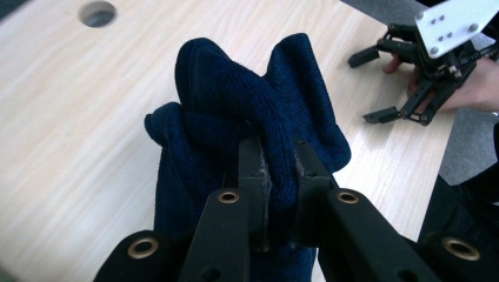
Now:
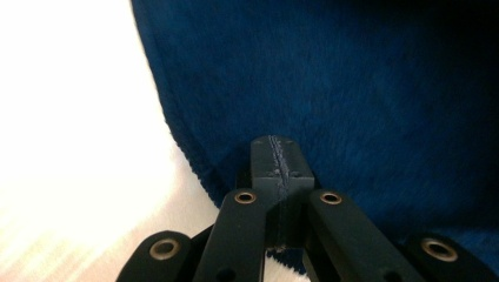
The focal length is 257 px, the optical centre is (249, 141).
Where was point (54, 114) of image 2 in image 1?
[106, 205]
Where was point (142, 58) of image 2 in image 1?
[147, 173]
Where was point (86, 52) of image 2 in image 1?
[119, 173]
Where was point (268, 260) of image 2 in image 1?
hidden
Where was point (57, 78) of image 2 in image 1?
[106, 187]
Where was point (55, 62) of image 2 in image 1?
[104, 180]
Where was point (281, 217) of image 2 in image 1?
moved
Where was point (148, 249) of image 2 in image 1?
on the gripper
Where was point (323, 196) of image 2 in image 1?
on the gripper
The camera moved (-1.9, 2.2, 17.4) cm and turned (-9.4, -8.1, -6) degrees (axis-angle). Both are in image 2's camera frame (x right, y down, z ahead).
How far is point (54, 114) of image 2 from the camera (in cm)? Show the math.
Match in image 1: (106, 205)
Lens distortion: small
Without the rotation = (106, 205) rotated by (9.4, 8.1, 6) degrees = (150, 147)
Parallax in x = 150 - 54 = 96 px
Pixels from centre = 150 - 249 = -99 px
Depth = (focal length × move right - pixels from centre × move ahead) / parallax = (257 × (-1.9) - (-99) × 17.4) / 96 = (-488.3 - (-1722.6)) / 96 = 1234.3 / 96 = 12.9 cm
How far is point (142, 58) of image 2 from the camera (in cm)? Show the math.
Match in image 1: (147, 173)
Lens distortion: small
Without the rotation = (147, 173) rotated by (9.4, 8.1, 6) degrees = (187, 122)
Parallax in y = 122 - 58 = 64 px
Pixels from centre = 122 - 141 = -19 px
Depth = (focal length × move down - pixels from centre × move ahead) / parallax = (257 × 2.2 - (-19) × 17.4) / 64 = (565.4 - (-330.6)) / 64 = 896 / 64 = 14.0 cm
